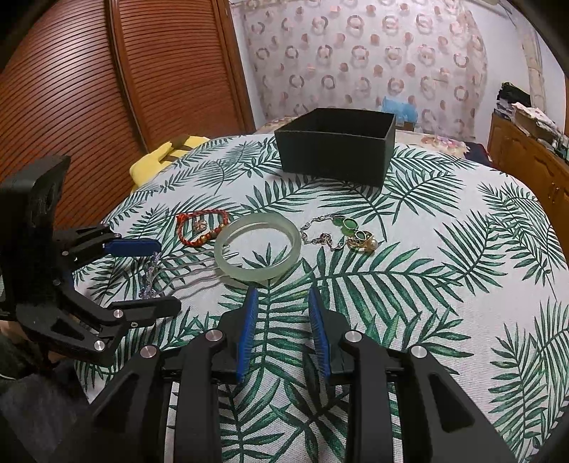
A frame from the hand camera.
The depth of the surface at (267, 359) minus the depth of the surface at (263, 425) comes out to 2.9 cm.
Looking through the camera, the surface at (158, 204) is about 28.1 cm away.
The surface at (349, 222) is farther from the camera than the surface at (367, 269) by 3.7 cm.
Between the surface at (207, 63) and the surface at (277, 65), the one that comes first in depth is the surface at (207, 63).
Measured point to point, the surface at (277, 65) and the surface at (349, 222) are 229.1 cm apart.
Measured in 3D, the distance from the surface at (367, 269) to the surface at (267, 359) is 9.2 cm.
